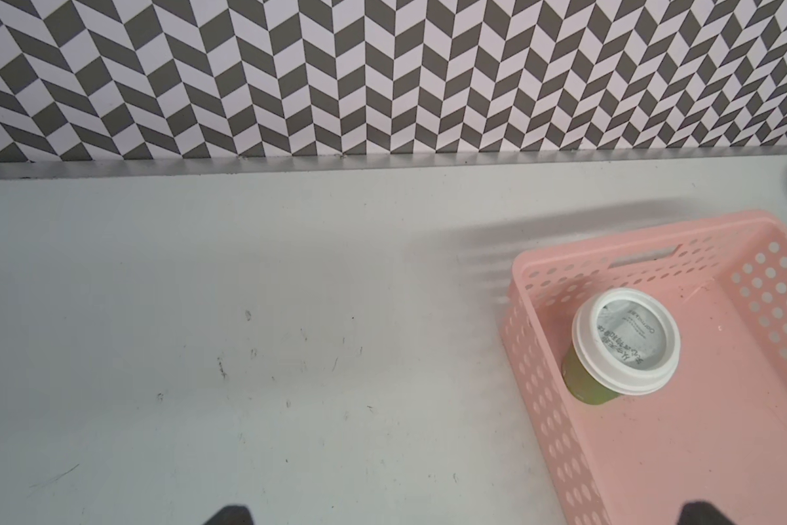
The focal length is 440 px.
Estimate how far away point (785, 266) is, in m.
0.376
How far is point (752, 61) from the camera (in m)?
0.474
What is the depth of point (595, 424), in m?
0.347
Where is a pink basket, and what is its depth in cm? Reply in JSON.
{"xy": [784, 428], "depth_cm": 36.9}
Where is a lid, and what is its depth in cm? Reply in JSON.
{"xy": [626, 339], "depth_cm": 31.0}
